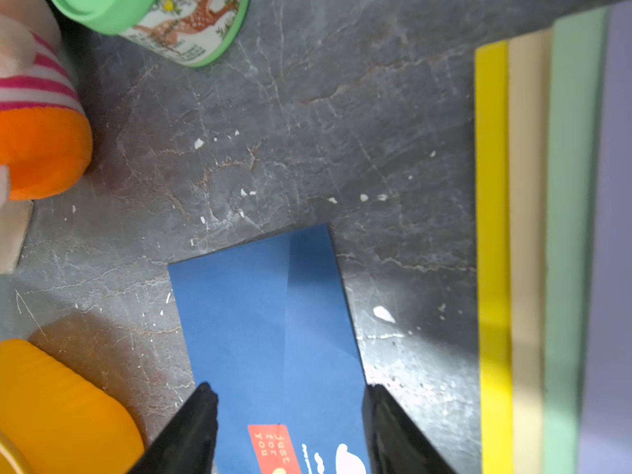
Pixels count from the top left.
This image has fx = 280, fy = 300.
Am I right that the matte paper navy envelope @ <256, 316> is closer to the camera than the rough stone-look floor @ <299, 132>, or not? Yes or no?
No
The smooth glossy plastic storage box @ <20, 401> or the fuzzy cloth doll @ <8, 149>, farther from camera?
The smooth glossy plastic storage box
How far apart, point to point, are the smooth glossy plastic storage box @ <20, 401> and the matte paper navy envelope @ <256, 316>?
20.0 centimeters
